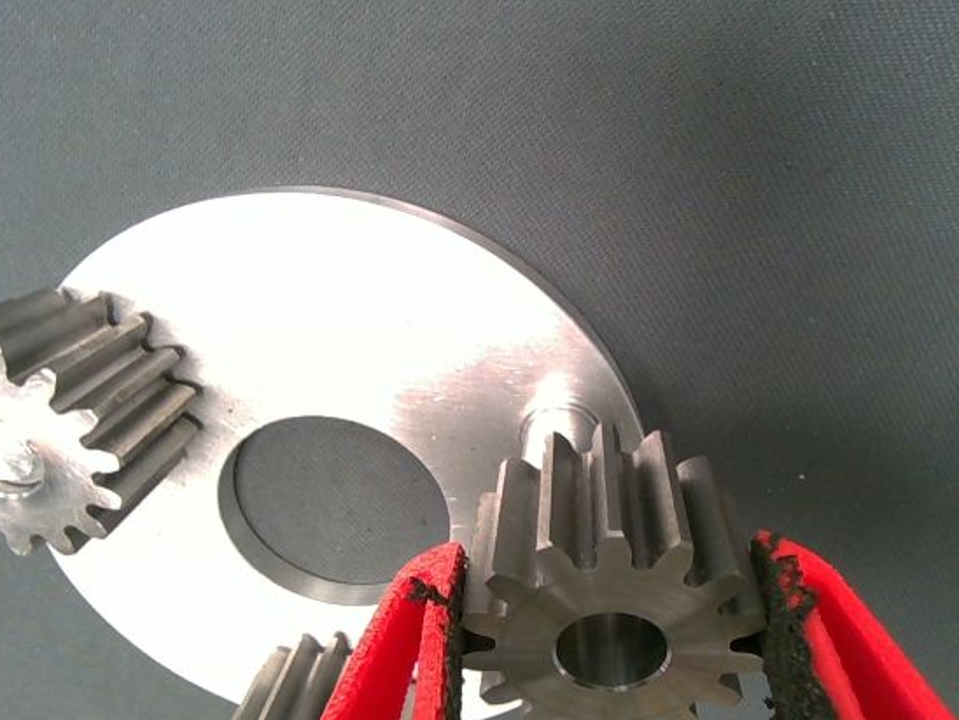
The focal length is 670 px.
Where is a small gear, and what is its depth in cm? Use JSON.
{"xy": [88, 423], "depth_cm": 10.6}
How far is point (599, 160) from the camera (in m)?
0.118
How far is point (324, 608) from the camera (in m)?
0.155
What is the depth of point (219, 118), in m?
0.115
